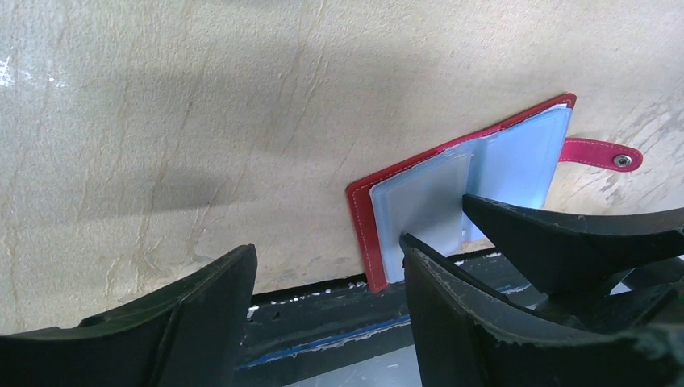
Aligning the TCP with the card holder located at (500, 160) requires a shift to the right.
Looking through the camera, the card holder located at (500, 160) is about 8.7 inches away.
